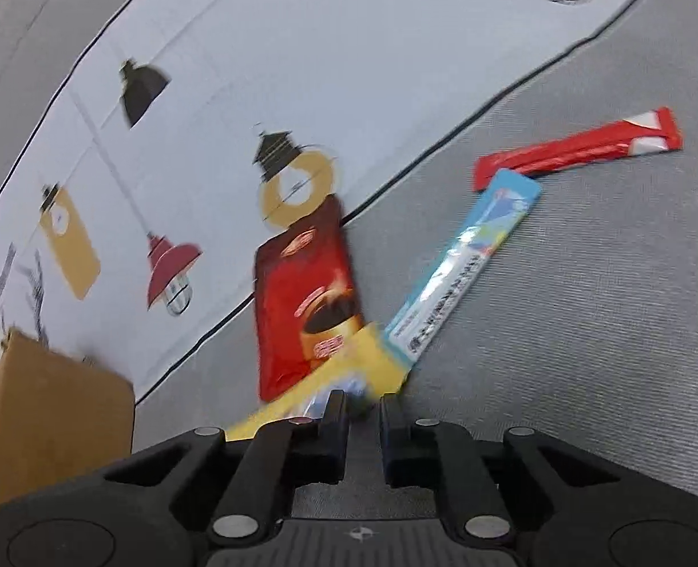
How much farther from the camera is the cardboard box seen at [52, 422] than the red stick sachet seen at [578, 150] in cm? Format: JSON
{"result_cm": 10.7}
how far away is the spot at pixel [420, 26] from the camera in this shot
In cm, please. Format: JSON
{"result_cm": 24.2}
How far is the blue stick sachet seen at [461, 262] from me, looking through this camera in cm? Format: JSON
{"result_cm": 18.1}
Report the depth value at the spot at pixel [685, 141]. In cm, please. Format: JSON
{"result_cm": 13.0}
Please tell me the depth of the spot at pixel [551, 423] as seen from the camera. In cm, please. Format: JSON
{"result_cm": 12.4}
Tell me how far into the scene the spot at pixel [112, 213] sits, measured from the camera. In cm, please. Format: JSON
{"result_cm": 34.9}
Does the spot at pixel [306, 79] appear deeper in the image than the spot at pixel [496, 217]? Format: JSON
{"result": true}
